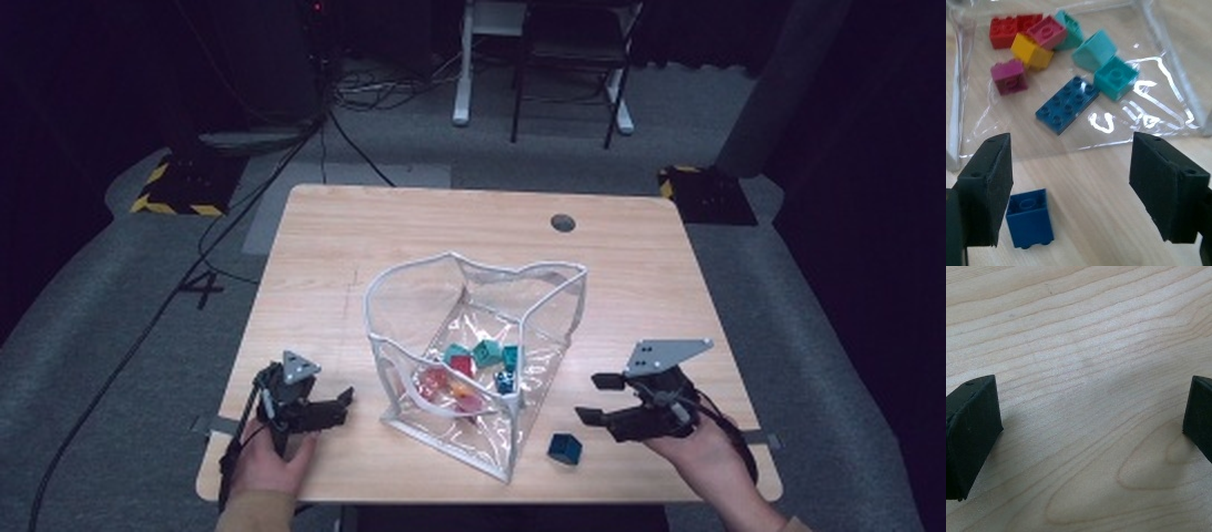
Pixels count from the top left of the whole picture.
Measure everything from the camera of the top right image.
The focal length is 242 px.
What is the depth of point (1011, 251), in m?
0.193
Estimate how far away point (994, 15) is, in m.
0.326
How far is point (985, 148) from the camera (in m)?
0.089
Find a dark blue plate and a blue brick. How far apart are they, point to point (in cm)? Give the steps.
Dark blue plate: at (1067, 103), depth ≈ 23.6 cm
Blue brick: at (1030, 217), depth ≈ 17.5 cm
Offset in the image plane ≈ 9.6 cm
Depth offset = 23.6 - 17.5 = 6.1 cm
Straight-line distance = √(offset in the image plane² + depth offset²) = √(9.6² + 6.1²) = 11.4 cm
